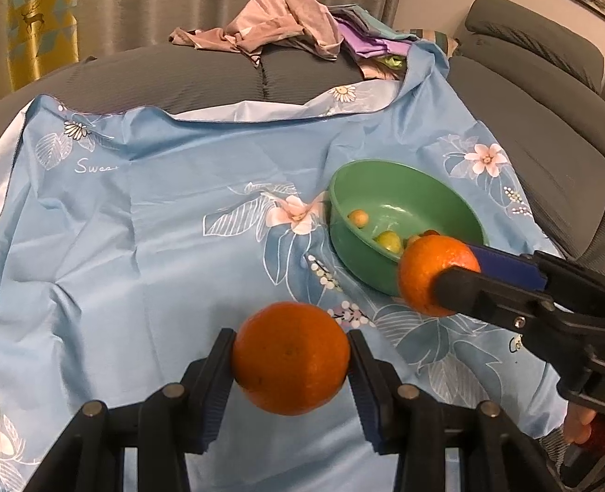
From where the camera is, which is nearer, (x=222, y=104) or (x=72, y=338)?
(x=72, y=338)

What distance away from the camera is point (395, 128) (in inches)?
25.78

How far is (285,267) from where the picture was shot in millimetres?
318

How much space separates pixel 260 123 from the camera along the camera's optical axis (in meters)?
0.56

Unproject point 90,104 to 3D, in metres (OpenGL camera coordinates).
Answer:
(-0.372, 0.261, -0.356)

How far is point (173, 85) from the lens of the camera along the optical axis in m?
0.45

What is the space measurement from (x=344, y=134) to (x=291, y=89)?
0.17 m

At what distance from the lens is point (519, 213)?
0.50m

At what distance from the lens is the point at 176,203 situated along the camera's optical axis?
0.37m

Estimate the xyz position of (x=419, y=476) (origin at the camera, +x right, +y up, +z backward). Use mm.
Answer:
(26, -49, -42)

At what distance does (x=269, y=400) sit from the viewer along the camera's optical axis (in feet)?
0.28

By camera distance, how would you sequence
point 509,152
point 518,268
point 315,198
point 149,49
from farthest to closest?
point 509,152 → point 149,49 → point 315,198 → point 518,268

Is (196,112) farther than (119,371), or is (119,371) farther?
(196,112)

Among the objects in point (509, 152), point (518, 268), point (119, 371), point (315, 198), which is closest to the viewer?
point (518, 268)

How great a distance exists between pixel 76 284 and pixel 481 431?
34.8 cm

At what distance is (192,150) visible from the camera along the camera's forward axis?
1.615 ft

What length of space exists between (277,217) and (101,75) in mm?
464

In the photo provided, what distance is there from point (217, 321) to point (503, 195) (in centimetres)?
64.9

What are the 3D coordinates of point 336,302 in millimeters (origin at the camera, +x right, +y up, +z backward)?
(32, -54, -266)

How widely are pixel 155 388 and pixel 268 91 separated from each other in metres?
0.60

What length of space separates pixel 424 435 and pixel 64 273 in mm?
350

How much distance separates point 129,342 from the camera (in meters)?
0.23
